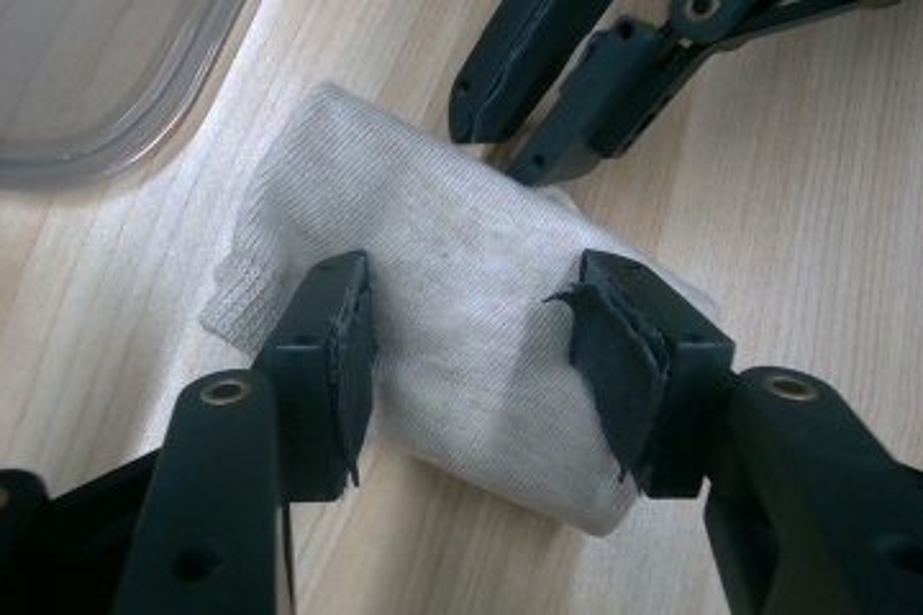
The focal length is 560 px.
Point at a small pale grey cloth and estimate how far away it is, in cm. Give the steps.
Pixel: (475, 242)
Opposite edges: (392, 441), (518, 186)
Apparent size = √((518 - 392)² + (441 - 186)²) = 284 px
True size ≈ 5.2 cm
Depth = focal length · true size / apparent size = 560 · 5.2 / 284 = 10.3 cm
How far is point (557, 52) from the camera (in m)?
0.113
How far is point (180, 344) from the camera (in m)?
0.122
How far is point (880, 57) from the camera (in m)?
0.148
